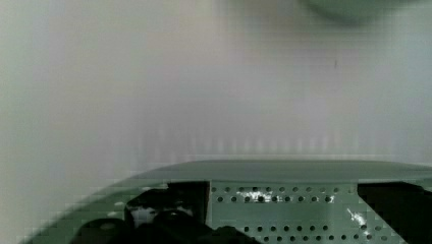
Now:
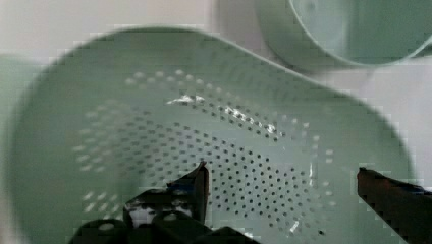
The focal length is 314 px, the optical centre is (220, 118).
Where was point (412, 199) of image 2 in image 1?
on the gripper
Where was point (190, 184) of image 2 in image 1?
on the gripper
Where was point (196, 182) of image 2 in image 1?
on the gripper
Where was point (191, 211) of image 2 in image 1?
on the gripper
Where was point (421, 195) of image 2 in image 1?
on the gripper
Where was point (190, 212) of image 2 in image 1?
on the gripper
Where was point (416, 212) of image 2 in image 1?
on the gripper
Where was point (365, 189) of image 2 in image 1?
moved
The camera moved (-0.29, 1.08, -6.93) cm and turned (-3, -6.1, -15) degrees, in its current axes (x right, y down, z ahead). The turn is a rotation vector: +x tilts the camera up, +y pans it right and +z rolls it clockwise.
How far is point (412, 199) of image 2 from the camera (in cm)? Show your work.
Match in image 1: it moves with the camera, so can't triangulate
Depth ≈ 12.9 cm
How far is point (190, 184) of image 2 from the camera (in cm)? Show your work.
Match in image 1: it moves with the camera, so can't triangulate
Depth ≈ 13.2 cm
